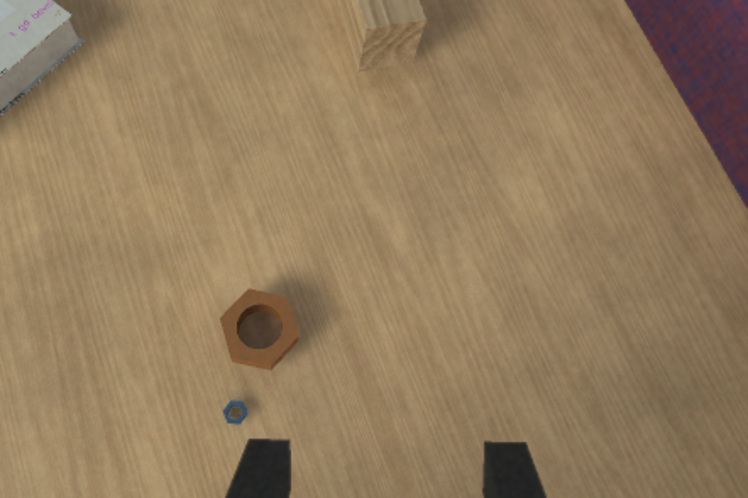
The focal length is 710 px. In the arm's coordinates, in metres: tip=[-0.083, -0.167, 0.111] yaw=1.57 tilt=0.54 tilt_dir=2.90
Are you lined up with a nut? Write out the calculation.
Nut: pixel (229, 407)
Where the gripper would land: (332, 465)
Offset right in the image ≈ -0.048 m
Offset up in the image ≈ 0.025 m
Image right, in the arm's axes = (cos(yaw), sin(yaw)) = (cos(1.57), sin(1.57)) = (0.001, 1.000)
Image up, in the arm's axes = (-sin(yaw), cos(yaw)) = (-1.000, 0.001)
Move = offset right × image right + offset up × image up = -0.048 × (0.001, 1.000) + 0.025 × (-1.000, 0.001) = (-0.025, -0.048) m
Goal = tip + move = (-0.083, -0.167) + (-0.025, -0.048) = (-0.108, -0.215) m
Length of the move = √((-0.025)² + (-0.048)²) = 0.054 m
Lined up (within 0.02 m)? 0.054 ≥ 0.02, so no
